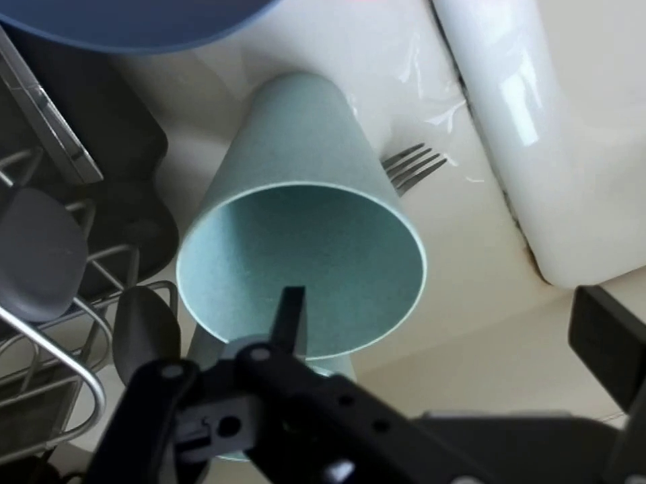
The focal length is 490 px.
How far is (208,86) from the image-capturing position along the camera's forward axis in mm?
257

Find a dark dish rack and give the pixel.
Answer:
(14, 316)

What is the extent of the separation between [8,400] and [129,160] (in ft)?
0.505

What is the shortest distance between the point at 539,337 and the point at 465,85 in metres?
0.211

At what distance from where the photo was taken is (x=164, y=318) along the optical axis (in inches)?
8.90

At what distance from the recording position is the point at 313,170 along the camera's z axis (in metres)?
0.147

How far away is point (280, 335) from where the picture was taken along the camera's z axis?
12.7cm

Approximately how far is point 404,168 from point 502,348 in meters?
0.181

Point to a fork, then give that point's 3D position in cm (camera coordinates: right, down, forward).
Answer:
[412,169], at (5.3, -4.4, 29.3)

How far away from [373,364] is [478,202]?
0.178 metres

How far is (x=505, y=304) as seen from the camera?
1.260 feet

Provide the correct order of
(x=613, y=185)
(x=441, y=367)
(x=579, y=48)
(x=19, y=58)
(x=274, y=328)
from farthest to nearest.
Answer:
1. (x=441, y=367)
2. (x=613, y=185)
3. (x=579, y=48)
4. (x=19, y=58)
5. (x=274, y=328)

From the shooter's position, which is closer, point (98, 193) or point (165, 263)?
point (98, 193)

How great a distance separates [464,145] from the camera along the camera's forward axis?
0.288 meters

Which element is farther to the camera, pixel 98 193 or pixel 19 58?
pixel 98 193

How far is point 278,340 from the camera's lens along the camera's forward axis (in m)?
0.125

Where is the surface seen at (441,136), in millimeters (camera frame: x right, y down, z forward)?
(69, -62, 283)

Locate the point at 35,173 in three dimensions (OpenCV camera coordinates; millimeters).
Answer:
(-147, -35, 261)

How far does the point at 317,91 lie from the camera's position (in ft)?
0.757
